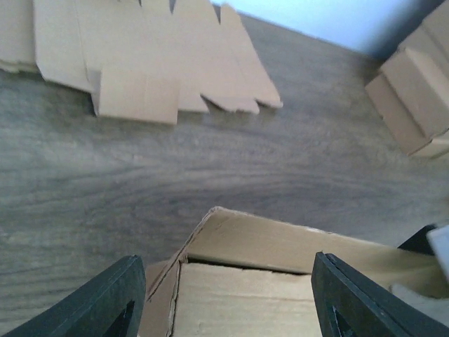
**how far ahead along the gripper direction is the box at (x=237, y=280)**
About 62 millimetres.

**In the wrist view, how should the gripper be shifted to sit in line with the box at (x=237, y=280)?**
6 millimetres to the right, 70 millimetres down.

